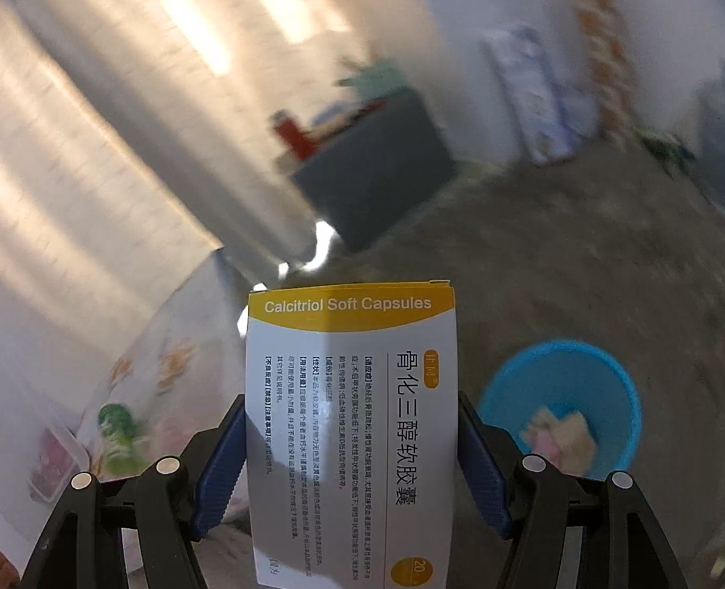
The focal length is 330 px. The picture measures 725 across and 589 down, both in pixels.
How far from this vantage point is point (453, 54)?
2.764 ft

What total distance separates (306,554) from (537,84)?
1.214m

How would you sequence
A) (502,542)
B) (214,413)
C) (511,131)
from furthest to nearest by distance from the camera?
(511,131)
(502,542)
(214,413)

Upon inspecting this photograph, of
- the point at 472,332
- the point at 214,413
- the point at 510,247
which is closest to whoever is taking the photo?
the point at 214,413

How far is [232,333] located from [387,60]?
1.012m

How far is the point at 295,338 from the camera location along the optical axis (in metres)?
0.103

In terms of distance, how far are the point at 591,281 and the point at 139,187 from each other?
1.444m

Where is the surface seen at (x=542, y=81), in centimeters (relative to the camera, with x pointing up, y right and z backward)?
(70.8, 58.6, -79.1)

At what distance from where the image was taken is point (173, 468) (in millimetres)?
64

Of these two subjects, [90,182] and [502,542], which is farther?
[90,182]

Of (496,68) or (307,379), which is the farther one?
(496,68)

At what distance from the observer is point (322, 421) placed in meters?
0.095

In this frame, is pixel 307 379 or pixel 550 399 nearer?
pixel 307 379

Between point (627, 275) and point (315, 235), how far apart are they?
1.089 metres

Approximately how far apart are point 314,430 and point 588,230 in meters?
0.916

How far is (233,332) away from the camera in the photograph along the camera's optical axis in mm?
390

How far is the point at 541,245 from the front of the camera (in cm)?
78.3

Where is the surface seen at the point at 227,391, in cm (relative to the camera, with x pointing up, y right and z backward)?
(-10.2, -14.4, -32.1)

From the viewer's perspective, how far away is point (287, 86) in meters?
1.050

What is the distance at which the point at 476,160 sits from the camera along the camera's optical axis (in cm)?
119.3

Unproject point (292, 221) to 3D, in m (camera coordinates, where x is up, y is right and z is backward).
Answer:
(0.278, -0.262, -1.211)

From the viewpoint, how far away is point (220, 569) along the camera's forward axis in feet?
0.825

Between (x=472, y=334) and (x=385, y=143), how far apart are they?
2.201 feet
